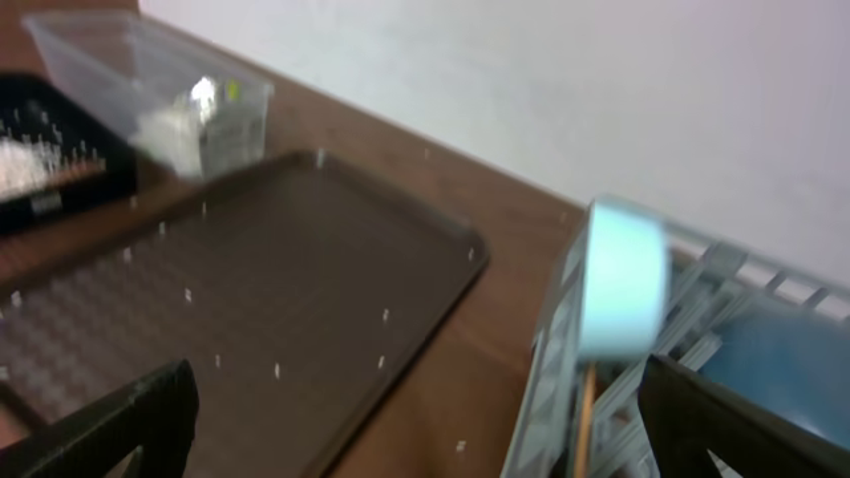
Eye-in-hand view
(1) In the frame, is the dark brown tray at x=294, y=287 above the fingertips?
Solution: Yes
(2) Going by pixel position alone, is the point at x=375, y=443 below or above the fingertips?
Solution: Below
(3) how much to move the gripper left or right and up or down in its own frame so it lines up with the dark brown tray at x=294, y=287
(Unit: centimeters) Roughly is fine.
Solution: Left 12 cm / down 14 cm
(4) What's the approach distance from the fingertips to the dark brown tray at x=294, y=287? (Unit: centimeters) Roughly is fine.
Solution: 28 cm
